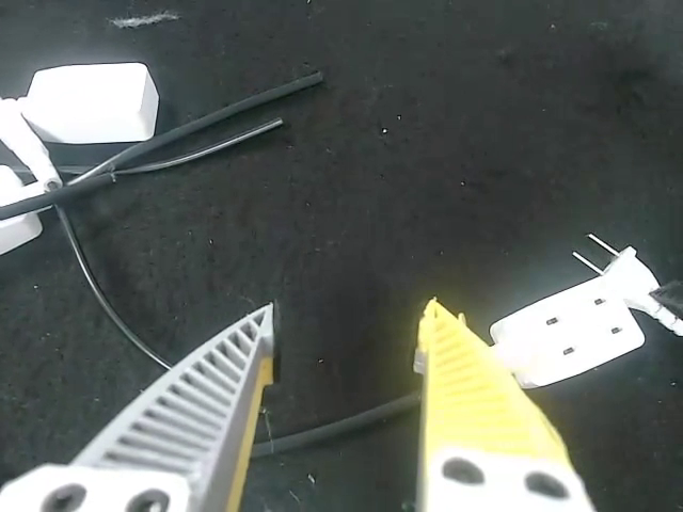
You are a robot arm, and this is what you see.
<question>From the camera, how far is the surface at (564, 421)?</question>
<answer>Close to 0.183 m.</answer>
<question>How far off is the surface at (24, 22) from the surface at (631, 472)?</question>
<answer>Estimated: 0.330 m.</answer>
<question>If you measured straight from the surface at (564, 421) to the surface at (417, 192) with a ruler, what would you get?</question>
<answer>The distance is about 0.108 m.</answer>
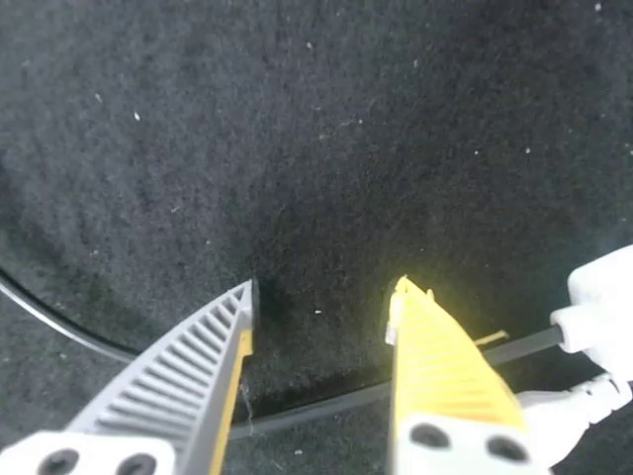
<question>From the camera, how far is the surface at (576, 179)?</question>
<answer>Close to 0.118 m.</answer>
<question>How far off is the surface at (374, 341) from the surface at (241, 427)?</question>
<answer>Estimated: 0.043 m.</answer>
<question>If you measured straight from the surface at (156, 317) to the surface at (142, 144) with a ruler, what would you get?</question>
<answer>The distance is about 0.045 m.</answer>
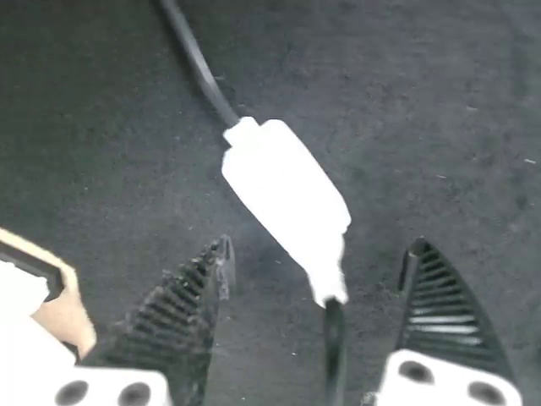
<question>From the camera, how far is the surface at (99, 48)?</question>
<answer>Close to 0.140 m.</answer>
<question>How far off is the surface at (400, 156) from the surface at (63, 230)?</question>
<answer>Estimated: 0.151 m.</answer>
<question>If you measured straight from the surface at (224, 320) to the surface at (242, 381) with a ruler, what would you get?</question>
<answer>The distance is about 0.047 m.</answer>
